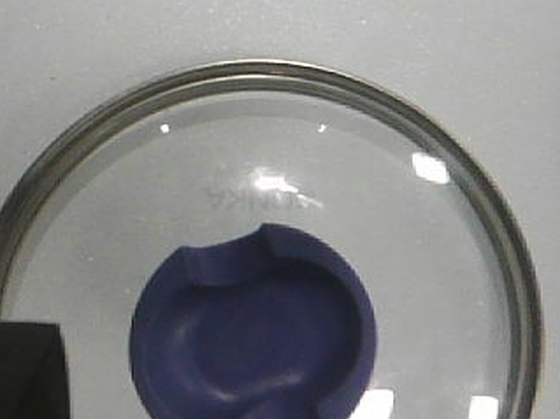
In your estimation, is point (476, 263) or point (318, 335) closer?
point (318, 335)

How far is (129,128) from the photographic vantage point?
270 mm

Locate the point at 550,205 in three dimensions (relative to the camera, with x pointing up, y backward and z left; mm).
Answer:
(1, -275, -88)

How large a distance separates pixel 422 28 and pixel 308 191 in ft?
0.218

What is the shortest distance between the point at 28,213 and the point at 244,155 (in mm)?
69

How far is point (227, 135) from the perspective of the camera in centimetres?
27.9

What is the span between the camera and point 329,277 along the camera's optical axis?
21.8 centimetres

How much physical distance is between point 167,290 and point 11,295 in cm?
7.8

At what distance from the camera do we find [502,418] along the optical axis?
0.266 m

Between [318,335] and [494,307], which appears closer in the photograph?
[318,335]

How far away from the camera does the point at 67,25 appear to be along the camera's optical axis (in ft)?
0.932

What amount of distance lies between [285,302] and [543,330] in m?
0.092

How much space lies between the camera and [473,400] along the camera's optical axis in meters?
0.268

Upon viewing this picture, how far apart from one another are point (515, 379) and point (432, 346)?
0.027 m

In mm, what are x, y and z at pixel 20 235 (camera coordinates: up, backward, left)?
(-8, -271, 80)

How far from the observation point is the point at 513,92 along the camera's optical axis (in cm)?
28.0

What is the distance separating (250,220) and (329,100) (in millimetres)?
47

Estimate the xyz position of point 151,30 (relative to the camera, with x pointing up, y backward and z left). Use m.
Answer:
(0.059, -0.284, 0.042)

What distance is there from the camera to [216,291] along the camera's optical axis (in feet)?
0.725

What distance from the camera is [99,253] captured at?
0.275 m

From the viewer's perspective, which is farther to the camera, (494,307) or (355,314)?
(494,307)
